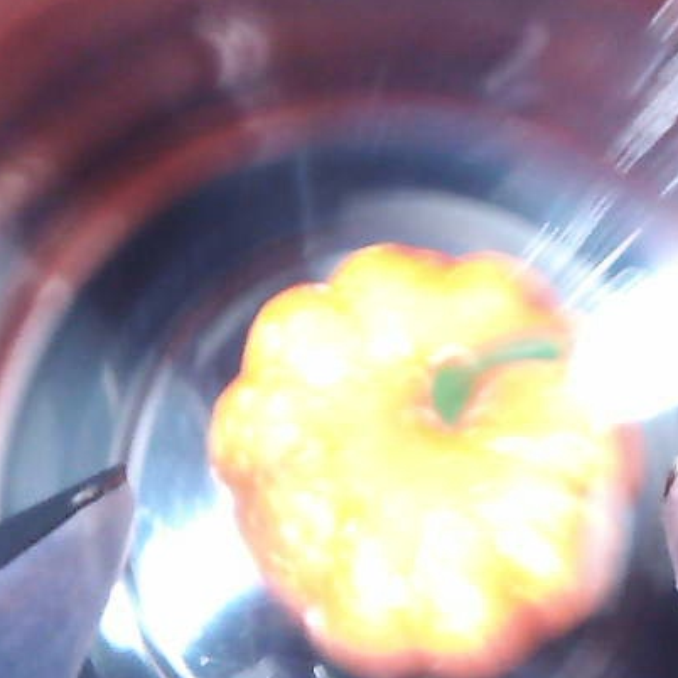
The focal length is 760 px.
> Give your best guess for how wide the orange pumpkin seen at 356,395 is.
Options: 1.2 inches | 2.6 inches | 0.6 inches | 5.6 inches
2.6 inches
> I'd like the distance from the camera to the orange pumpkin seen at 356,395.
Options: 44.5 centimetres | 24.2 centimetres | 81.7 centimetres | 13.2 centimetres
13.2 centimetres
